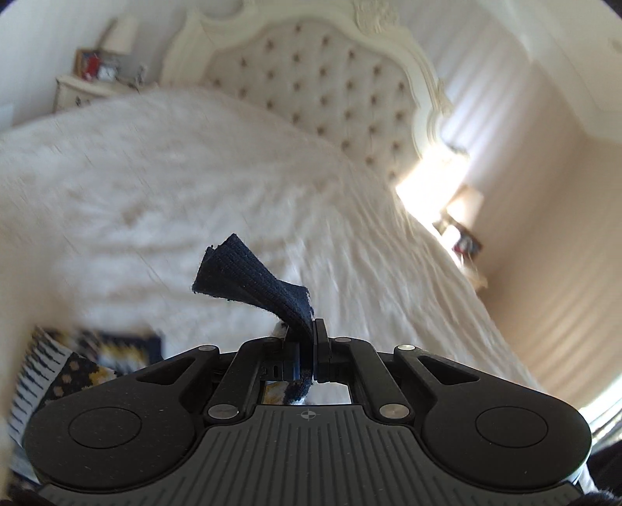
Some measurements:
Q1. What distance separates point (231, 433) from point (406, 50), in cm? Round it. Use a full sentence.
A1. The vector from point (231, 433) to point (406, 50) has a length of 172 cm.

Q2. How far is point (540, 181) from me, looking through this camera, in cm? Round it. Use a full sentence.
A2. Point (540, 181) has a depth from the camera of 159 cm.

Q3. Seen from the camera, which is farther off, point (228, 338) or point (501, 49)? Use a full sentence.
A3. Between point (228, 338) and point (501, 49), the object deeper in the scene is point (501, 49).

